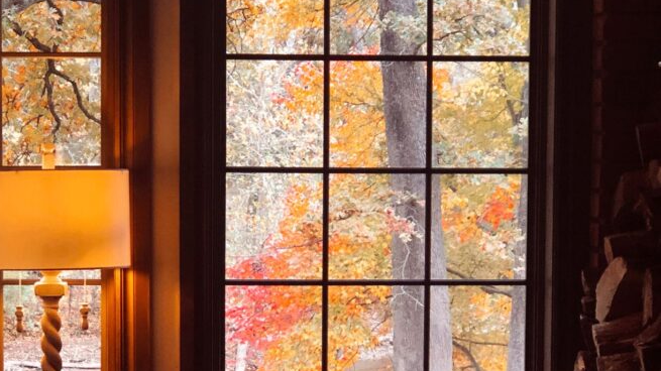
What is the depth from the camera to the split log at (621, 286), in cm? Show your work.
Opposite edges: (618, 257), (618, 318)
True size parallel to the image plane ≈ 16.7 cm
Apparent size = 318 - 257 = 61 px
Focal length ≈ 1150 px
Distance from the camera = focal length × true size / apparent size = 1150 × 16.7 / 61 = 314.8 cm
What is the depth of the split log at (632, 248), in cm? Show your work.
Opposite edges: (604, 248), (660, 248)
True size parallel to the image plane ≈ 15.8 cm
Apparent size = 660 - 604 = 56 px
Distance from the camera = focal length × true size / apparent size = 1150 × 15.8 / 56 = 324.5 cm
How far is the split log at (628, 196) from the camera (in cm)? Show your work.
Opposite edges: (630, 171), (626, 230)
True size parallel to the image plane ≈ 17.2 cm
Apparent size = √((630 - 626)² + (230 - 171)²) = 59 px
Distance from the camera = focal length × true size / apparent size = 1150 × 17.2 / 59 = 335.3 cm
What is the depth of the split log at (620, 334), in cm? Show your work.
Opposite edges: (593, 341), (642, 329)
True size parallel to the image plane ≈ 13.8 cm
Apparent size = √((642 - 593)² + (341 - 329)²) = 50 px
Distance from the camera = focal length × true size / apparent size = 1150 × 13.8 / 50 = 317.4 cm
